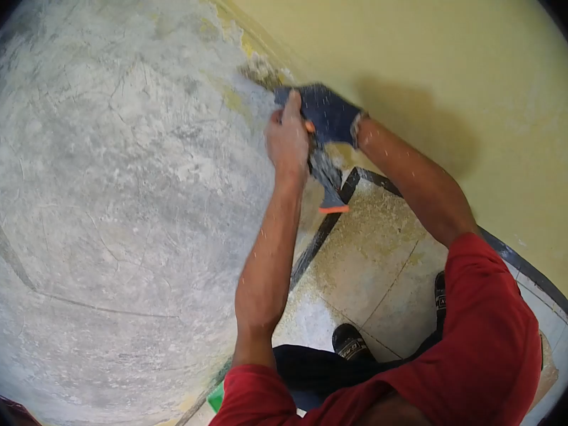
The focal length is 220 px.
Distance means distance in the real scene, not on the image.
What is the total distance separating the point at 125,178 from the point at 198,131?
142 mm

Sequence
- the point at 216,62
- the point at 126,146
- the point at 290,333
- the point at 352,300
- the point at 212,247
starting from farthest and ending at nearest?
the point at 290,333 → the point at 352,300 → the point at 212,247 → the point at 216,62 → the point at 126,146

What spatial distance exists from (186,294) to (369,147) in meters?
0.477

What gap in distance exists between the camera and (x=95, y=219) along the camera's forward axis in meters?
0.250

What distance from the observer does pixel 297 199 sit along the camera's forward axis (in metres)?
0.289

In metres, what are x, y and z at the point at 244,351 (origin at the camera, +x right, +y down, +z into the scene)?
(-0.050, 0.181, 0.240)

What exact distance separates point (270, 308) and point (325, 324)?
0.496 meters

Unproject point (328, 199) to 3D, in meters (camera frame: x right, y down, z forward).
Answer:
(0.079, -0.023, 0.385)

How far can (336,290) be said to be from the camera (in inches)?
27.42

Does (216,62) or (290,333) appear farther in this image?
(290,333)

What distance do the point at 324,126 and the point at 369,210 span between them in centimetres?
50.4

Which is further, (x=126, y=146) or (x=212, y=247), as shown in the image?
(x=212, y=247)

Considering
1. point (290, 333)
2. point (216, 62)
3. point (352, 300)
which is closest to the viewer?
point (216, 62)

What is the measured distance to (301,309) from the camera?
74.4 cm

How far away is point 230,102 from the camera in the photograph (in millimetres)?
332

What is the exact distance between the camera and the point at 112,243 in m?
0.285

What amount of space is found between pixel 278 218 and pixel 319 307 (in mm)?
553

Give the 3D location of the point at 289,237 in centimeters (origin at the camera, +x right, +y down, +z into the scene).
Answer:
(0.8, 3.4, 29.2)

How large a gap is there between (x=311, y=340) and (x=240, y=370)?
0.556 metres

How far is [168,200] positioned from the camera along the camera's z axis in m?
0.337

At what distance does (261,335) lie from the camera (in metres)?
0.268

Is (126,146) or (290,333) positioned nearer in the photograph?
(126,146)

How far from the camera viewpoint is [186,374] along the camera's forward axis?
23.43 inches
